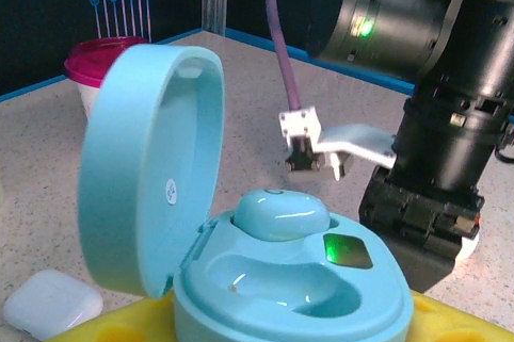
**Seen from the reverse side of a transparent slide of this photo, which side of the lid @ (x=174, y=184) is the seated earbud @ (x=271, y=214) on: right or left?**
Left.

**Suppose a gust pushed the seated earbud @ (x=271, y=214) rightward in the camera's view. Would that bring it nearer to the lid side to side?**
No.

